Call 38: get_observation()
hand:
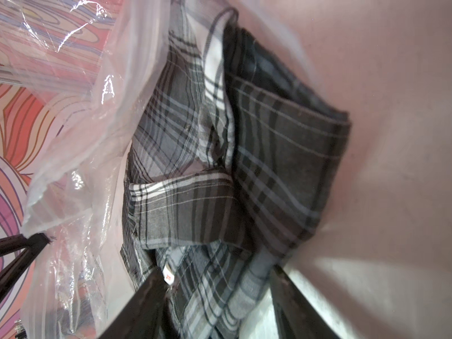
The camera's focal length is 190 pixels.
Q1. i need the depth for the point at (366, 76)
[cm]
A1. 7.8

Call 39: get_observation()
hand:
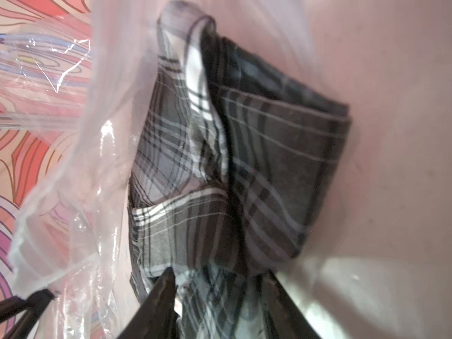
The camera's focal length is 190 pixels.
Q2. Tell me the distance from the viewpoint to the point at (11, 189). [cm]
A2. 49.7

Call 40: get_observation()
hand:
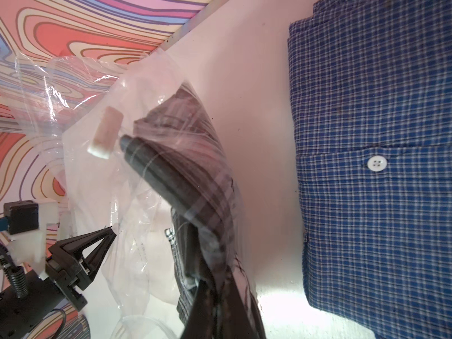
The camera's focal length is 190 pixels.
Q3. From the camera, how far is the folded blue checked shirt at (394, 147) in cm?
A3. 15.8

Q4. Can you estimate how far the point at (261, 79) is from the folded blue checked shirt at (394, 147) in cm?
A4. 16.6

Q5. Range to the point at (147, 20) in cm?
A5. 32.7

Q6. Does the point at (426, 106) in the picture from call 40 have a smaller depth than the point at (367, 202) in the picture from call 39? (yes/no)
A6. No

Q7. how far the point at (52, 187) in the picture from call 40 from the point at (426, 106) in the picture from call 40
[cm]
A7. 94.8

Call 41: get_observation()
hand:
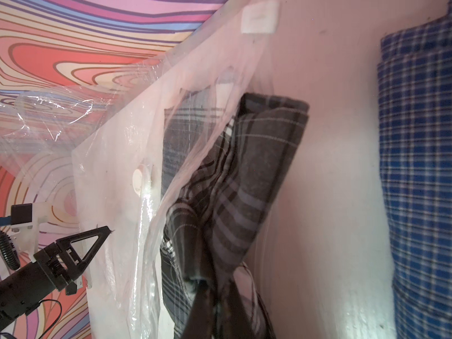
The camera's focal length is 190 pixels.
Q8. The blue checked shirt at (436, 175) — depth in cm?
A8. 9.4

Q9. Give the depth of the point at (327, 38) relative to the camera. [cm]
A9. 15.2

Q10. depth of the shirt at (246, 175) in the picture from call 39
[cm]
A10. 9.4

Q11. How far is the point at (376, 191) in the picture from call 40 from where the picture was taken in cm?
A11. 16.5

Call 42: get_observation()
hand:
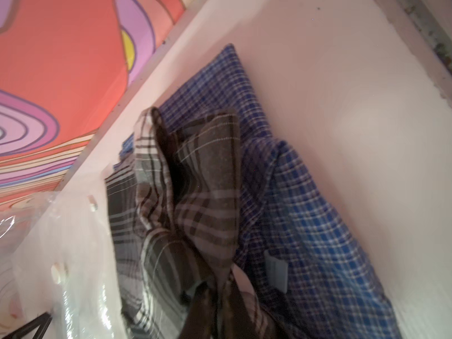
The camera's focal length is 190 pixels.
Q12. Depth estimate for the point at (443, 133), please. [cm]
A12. 11.7

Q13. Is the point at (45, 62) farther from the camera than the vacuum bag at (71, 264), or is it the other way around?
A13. vacuum bag at (71, 264)

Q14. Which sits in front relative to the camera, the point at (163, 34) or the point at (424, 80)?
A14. point at (424, 80)

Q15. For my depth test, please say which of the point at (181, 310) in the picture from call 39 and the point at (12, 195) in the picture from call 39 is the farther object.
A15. point at (12, 195) in the picture from call 39

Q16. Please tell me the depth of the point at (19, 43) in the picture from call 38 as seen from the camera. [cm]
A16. 41.9

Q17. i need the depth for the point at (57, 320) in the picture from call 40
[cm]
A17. 60.5

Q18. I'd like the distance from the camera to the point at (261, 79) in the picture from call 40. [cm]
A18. 26.0

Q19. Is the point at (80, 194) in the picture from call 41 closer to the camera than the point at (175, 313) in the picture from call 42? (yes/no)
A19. No

